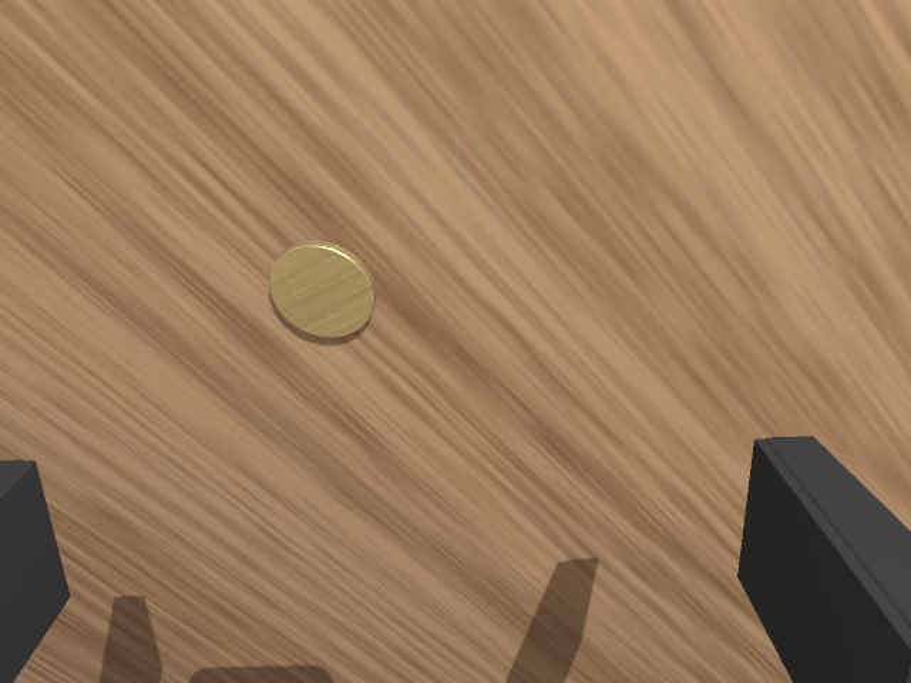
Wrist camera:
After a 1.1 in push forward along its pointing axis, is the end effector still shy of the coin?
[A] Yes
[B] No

[A] Yes

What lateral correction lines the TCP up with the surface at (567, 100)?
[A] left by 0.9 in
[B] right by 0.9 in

[B] right by 0.9 in

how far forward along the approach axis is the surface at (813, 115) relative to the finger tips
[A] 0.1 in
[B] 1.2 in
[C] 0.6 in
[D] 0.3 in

[B] 1.2 in

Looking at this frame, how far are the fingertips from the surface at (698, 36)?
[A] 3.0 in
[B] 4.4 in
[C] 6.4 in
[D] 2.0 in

[A] 3.0 in

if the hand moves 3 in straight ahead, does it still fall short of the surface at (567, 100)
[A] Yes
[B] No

[B] No

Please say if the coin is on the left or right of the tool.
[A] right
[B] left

[B] left

